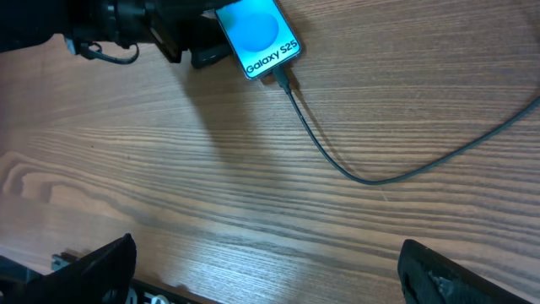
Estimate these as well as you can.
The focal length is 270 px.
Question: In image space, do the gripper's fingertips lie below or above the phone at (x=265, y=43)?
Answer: In the picture, the gripper's fingertips are below the phone at (x=265, y=43).

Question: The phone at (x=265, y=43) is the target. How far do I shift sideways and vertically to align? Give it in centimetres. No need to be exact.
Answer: 0 cm left and 5 cm up in the end effector's frame.

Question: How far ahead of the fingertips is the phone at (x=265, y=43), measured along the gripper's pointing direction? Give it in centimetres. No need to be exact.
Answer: Close to 26 cm.

